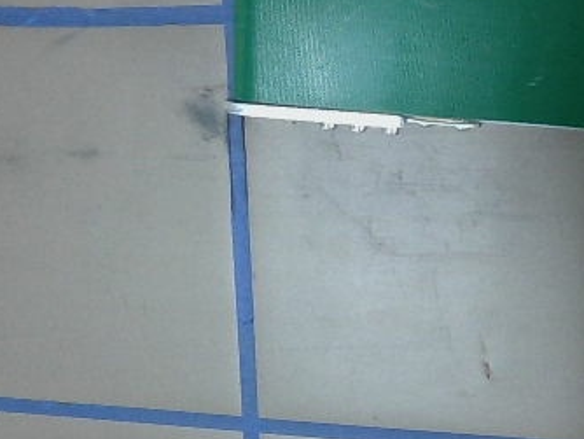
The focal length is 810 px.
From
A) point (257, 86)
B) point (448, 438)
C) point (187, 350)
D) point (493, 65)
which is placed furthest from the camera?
point (187, 350)

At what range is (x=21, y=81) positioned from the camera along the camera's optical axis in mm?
473

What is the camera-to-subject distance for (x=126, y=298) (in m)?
0.491

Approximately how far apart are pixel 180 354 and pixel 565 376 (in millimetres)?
222

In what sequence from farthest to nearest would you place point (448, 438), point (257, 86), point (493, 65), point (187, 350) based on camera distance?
1. point (187, 350)
2. point (448, 438)
3. point (257, 86)
4. point (493, 65)

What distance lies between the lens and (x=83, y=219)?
48.5 cm

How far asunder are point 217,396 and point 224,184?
12.9 cm

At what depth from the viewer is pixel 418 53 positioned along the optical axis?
0.340m

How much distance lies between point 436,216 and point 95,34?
0.689 ft

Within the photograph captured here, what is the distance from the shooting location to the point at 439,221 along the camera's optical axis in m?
0.428

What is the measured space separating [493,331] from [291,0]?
0.688 ft

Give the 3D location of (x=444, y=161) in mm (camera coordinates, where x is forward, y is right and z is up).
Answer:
(419, 80, 30)

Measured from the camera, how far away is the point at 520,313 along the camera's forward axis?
429 mm

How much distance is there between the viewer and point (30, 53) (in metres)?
0.467

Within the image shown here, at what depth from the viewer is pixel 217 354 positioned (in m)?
0.484

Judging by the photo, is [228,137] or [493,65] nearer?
[493,65]

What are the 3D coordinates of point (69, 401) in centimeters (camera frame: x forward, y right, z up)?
(52.0, -13.6, -11.2)

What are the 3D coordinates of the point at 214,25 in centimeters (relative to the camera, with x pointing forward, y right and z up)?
(43.4, -4.1, 10.3)

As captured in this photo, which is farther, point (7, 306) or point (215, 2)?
point (7, 306)

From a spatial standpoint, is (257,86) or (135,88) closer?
(257,86)

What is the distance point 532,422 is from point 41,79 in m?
0.335

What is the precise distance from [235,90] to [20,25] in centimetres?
16.5

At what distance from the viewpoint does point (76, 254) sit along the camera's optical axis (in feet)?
1.614
